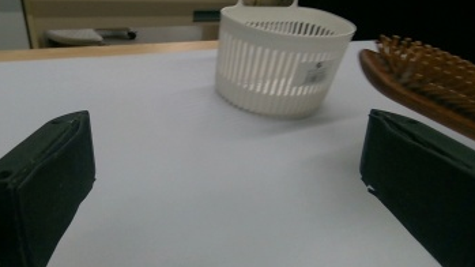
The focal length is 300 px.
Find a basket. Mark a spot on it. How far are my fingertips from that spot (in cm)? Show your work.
Where the fingertips would meet: at (220, 124), depth: about 11.4 cm
Basket: at (281, 56), depth: about 30.2 cm
Ahead = object depth - fingertip depth = 30.2 - 11.4 = 18.8 cm
Right of the fingertips: about 7.8 cm
Down from the fingertips: about -5.7 cm
Distance = sqrt(ahead^2 + right^2 + down^2) = sqrt(18.8^2 + 7.8^2 + (-5.7)^2) = 21.1 cm
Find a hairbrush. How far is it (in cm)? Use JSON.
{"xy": [430, 76], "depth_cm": 22.1}
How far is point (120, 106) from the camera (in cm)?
33.3
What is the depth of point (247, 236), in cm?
20.7
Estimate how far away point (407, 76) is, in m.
0.219
